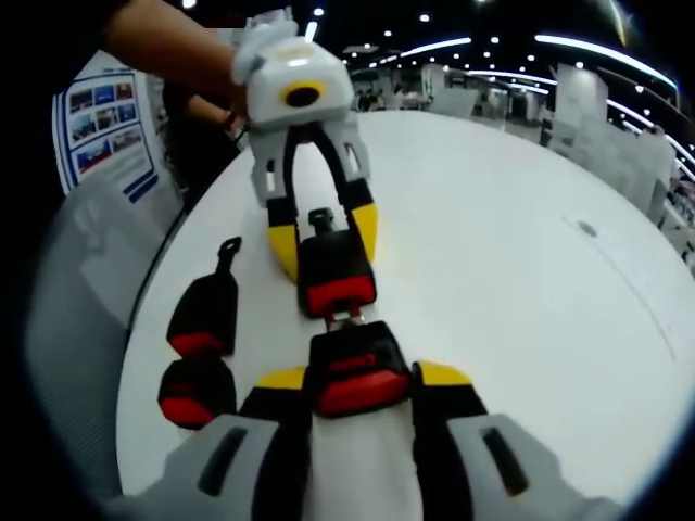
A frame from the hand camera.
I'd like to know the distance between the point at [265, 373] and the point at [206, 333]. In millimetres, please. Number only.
46

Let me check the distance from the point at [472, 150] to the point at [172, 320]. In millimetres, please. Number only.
645

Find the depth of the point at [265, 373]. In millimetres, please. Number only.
128

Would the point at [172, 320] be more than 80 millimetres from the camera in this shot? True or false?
True.

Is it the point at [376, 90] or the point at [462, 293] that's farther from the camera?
point at [376, 90]

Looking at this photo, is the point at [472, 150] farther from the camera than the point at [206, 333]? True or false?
True.

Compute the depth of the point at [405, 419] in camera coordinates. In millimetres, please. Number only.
101

